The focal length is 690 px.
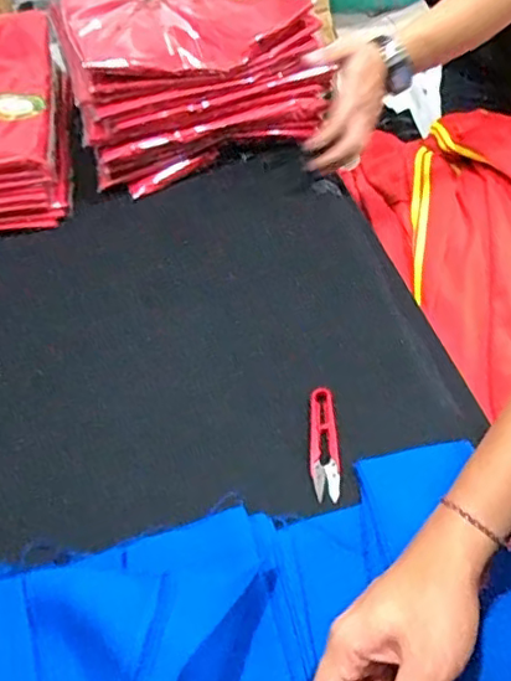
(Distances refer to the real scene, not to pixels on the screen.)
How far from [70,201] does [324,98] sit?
0.33 metres

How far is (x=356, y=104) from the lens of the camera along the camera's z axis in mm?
773

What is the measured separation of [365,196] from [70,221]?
445 mm

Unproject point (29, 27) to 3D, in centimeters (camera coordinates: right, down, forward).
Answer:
(-30.1, -42.5, 98.8)

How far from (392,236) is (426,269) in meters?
0.11

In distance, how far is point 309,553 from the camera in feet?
1.67

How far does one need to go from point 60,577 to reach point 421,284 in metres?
0.62

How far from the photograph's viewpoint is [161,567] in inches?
19.90

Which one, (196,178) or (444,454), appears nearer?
(444,454)

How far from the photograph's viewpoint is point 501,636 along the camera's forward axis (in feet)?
1.44

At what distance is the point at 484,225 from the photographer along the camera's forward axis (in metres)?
0.99

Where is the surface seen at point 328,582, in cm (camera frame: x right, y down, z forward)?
(5.3, 17.2, 49.4)

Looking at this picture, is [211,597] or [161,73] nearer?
[211,597]

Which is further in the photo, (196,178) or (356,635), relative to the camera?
(196,178)

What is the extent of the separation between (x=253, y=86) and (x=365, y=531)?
0.55m

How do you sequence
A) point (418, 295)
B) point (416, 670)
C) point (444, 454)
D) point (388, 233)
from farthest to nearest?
point (388, 233) > point (418, 295) > point (444, 454) > point (416, 670)

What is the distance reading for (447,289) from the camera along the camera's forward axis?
947 millimetres

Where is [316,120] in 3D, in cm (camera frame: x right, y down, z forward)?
(8.0, -27.5, 86.5)

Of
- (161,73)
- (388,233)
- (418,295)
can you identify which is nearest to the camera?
(161,73)

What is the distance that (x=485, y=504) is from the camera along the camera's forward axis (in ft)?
1.29

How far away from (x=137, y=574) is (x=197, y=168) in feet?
1.72

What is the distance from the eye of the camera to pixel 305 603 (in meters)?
0.48

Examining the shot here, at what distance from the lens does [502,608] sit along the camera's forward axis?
455mm
